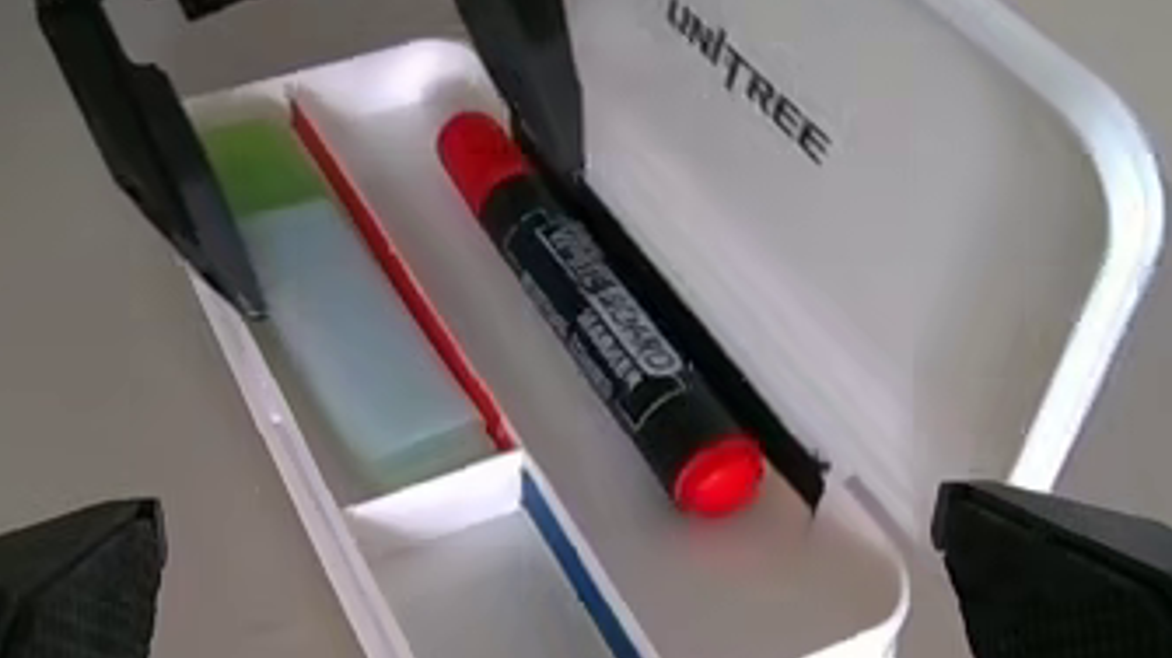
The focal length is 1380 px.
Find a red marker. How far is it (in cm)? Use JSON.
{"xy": [711, 467], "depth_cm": 24.9}
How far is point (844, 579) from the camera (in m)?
0.245
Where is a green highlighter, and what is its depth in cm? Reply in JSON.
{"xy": [407, 425], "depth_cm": 26.4}
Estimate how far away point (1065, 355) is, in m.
0.195
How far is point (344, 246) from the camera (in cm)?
29.6
